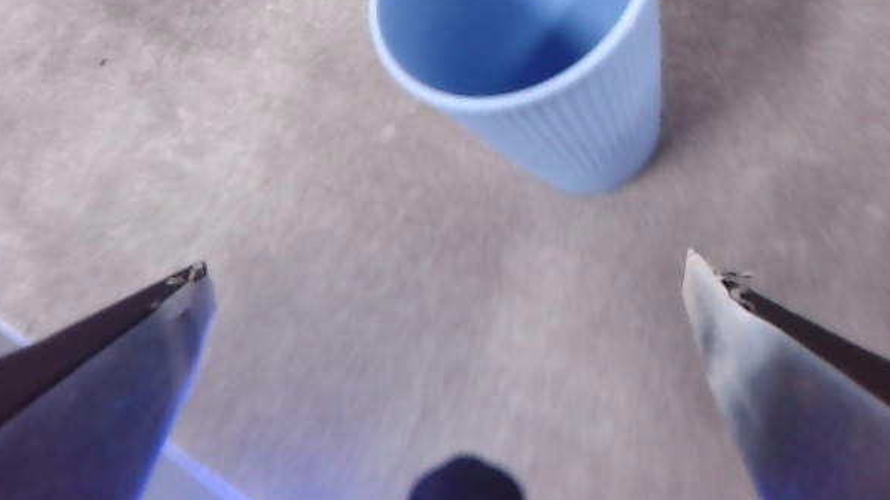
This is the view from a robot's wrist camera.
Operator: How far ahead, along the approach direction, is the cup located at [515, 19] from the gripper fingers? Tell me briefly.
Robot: About 5.1 inches along the axis.
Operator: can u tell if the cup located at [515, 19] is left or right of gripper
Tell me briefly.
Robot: right
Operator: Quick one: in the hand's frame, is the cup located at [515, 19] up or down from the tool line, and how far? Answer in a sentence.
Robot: It's 1.1 inches up.
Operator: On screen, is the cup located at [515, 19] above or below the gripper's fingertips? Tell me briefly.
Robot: The cup located at [515, 19] appears above the gripper's fingertips in the picture.
